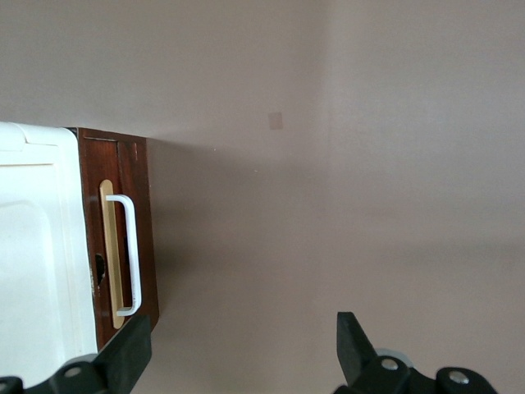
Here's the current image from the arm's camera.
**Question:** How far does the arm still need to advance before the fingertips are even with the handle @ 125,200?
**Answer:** 26.3 cm

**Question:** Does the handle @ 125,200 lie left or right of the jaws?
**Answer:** left

